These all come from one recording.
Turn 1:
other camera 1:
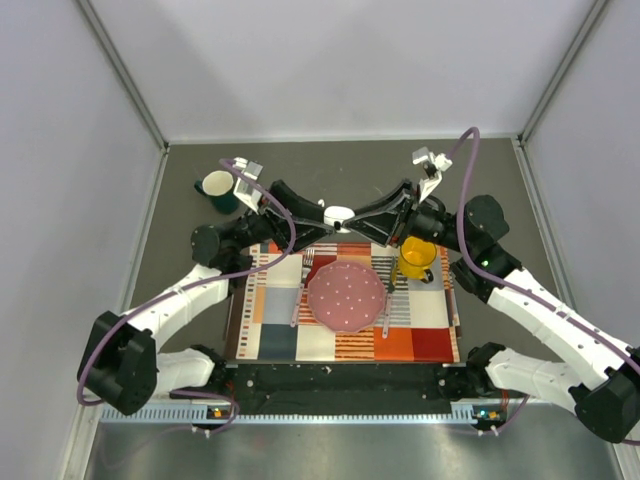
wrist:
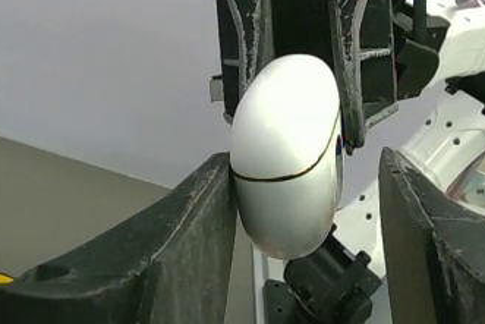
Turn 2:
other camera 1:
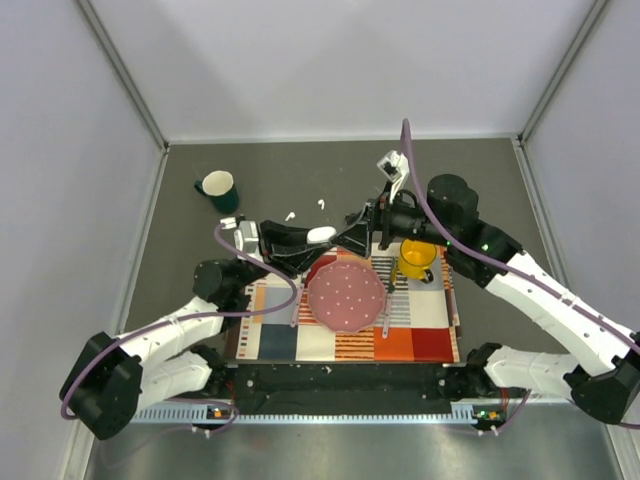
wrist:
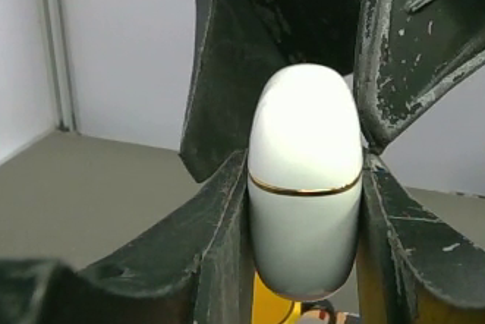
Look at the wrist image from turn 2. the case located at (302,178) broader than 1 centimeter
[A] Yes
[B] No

A

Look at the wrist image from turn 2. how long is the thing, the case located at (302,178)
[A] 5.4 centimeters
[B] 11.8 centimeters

A

